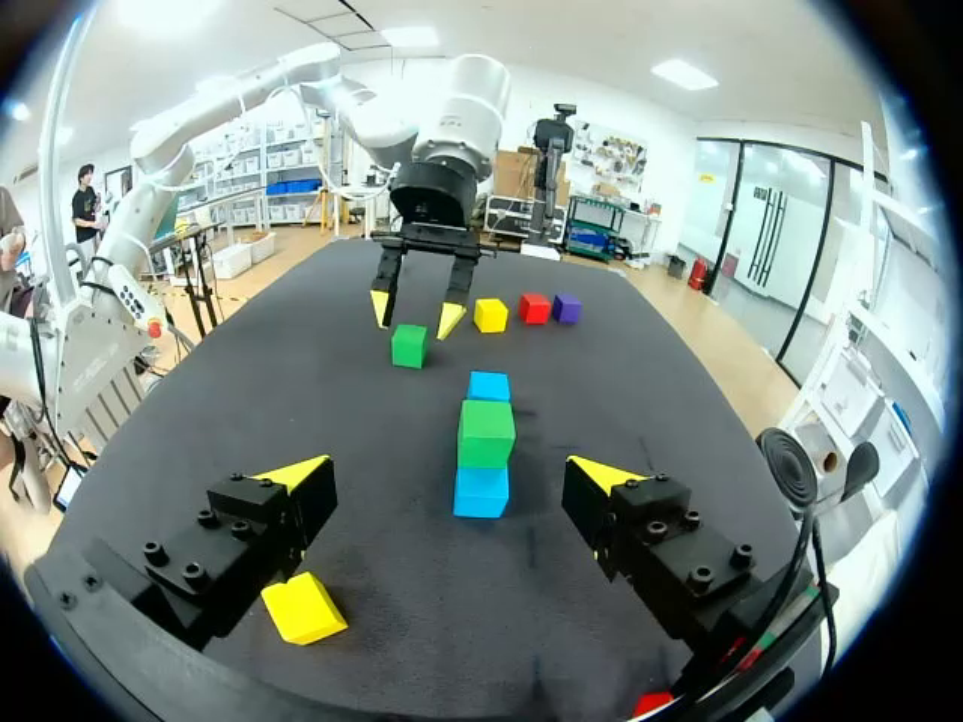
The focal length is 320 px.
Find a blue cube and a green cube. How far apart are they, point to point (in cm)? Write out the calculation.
Blue cube: at (479, 488), depth ≈ 17.3 cm
Green cube: at (486, 427), depth ≈ 17.4 cm
Difference in the image plane ≈ 3.7 cm
Depth difference = 17.4 − 17.3 = 0.1 cm
Straight-line distance = √(difference in the image plane² + depth difference²) = √(3.7² + 0.1²) = 3.7 cm
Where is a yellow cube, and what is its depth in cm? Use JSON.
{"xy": [303, 602], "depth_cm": 9.8}
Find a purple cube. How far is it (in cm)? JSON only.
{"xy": [566, 309], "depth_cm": 41.6}
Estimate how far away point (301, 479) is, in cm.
7.9
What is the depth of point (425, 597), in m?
0.134
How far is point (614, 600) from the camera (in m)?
0.130
